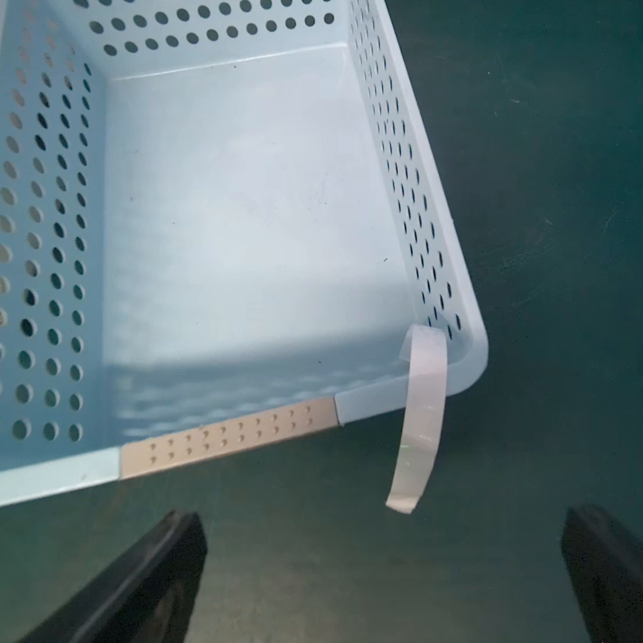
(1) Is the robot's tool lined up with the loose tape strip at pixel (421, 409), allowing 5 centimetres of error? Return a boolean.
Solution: True
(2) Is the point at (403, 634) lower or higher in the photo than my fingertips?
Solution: Lower
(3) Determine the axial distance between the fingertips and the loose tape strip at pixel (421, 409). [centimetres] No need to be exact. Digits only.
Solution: 6
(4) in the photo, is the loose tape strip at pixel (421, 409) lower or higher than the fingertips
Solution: Higher
